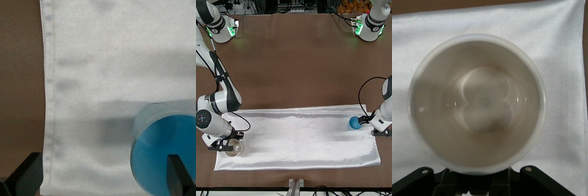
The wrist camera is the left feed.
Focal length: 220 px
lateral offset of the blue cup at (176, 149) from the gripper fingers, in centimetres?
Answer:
7.5 centimetres to the right
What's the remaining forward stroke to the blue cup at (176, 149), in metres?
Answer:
approximately 0.081 metres
